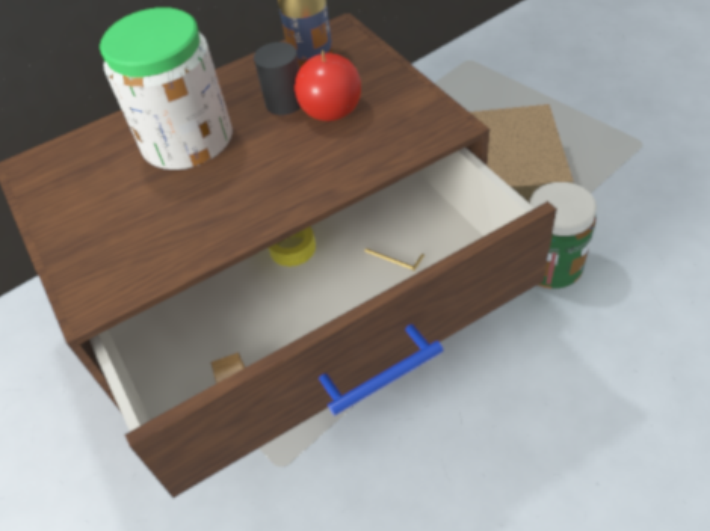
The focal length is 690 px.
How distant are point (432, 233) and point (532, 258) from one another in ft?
0.41

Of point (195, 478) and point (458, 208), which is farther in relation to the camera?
point (458, 208)

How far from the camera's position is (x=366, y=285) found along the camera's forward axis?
0.68 meters

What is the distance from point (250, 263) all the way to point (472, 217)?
0.767 feet

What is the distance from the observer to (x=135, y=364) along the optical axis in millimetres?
649

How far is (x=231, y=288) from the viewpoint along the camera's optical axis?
69.6 centimetres

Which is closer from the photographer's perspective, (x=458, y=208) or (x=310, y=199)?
(x=310, y=199)

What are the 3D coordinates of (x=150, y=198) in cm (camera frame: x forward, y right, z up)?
(63.1, -18.7, 6.1)

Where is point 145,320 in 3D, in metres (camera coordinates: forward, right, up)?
(0.681, -0.208, -0.055)

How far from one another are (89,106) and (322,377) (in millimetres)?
704

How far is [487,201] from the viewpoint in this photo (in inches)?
26.28

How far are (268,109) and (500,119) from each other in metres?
0.34

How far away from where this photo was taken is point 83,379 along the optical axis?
79.3 cm

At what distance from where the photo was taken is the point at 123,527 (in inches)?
26.62

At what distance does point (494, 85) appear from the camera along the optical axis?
3.471 ft

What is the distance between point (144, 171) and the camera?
0.66 metres

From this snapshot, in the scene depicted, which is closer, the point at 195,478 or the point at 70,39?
the point at 195,478

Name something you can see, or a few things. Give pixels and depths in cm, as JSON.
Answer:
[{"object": "cylinder", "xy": [278, 77], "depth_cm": 65.4}, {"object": "bottle", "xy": [304, 9], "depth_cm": 67.5}, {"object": "jar", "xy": [166, 88], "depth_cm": 57.8}]
